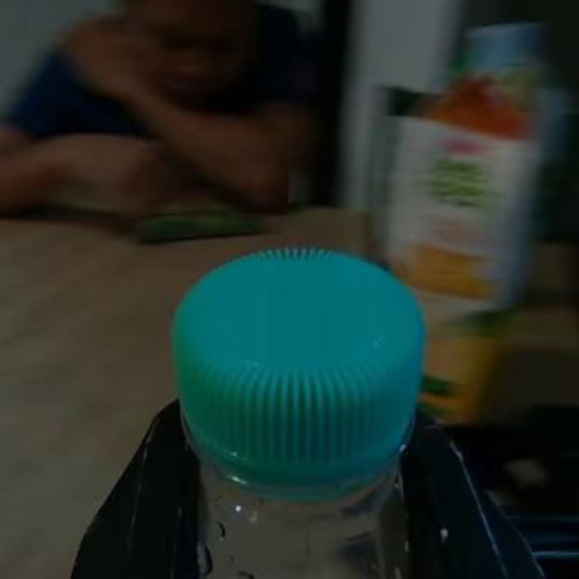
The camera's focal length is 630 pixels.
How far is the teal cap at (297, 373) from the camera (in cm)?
6.9
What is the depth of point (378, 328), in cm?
6.8
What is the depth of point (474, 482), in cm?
7.7
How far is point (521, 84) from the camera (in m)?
0.31
